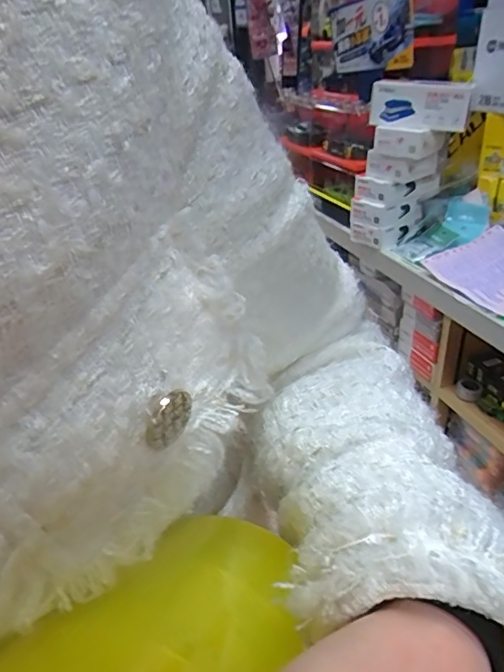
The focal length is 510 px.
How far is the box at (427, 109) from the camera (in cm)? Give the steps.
Opposite edges: (370, 101), (469, 108)
True span ≈ 14.2 cm
Span in pixels = √((469 − 370)² + (108 − 101)²) = 99 px
Distance from the camera = focal length × true span ÷ span in pixels = 510 × 14.2 ÷ 99 = 73.2 cm
